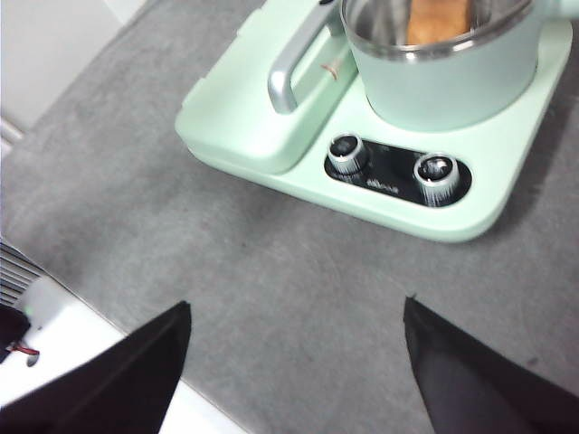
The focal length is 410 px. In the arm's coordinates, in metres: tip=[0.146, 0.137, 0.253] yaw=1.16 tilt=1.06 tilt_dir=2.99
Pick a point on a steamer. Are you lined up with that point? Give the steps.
Steamer: at (444, 78)
Spot straight below the gripper: below the image
Gap right in the image ≈ 0.071 m
Gap up in the image ≈ 0.222 m
Image right, in the arm's axes = (cos(yaw), sin(yaw)) = (cos(1.16), sin(1.16)) = (0.399, 0.917)
Image up, in the arm's axes = (-sin(yaw), cos(yaw)) = (-0.917, 0.399)
Move = gap right × image right + gap up × image up = 0.071 × (0.399, 0.917) + 0.222 × (-0.917, 0.399) = (-0.175, 0.154) m
Target = tip + move = (0.146, 0.137) + (-0.175, 0.154) = (-0.029, 0.291) m
Length of the move = √((-0.175)² + 0.154²) = 0.233 m
Lined up (within 0.02 m)? 0.233 ≥ 0.02, so no
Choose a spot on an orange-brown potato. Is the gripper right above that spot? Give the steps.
Orange-brown potato: at (439, 21)
Spot straight below the gripper: below the image
Gap right in the image ≈ 0.078 m
Gap up in the image ≈ 0.266 m
Image right, in the arm's axes = (cos(yaw), sin(yaw)) = (cos(1.16), sin(1.16)) = (0.399, 0.917)
Image up, in the arm's axes = (-sin(yaw), cos(yaw)) = (-0.917, 0.399)
Move = gap right × image right + gap up × image up = 0.078 × (0.399, 0.917) + 0.266 × (-0.917, 0.399) = (-0.213, 0.178) m
Target = tip + move = (0.146, 0.137) + (-0.213, 0.178) = (-0.067, 0.315) m
Length of the move = √((-0.213)² + 0.178²) = 0.278 m
Lined up (within 0.02 m)? 0.278 ≥ 0.02, so no
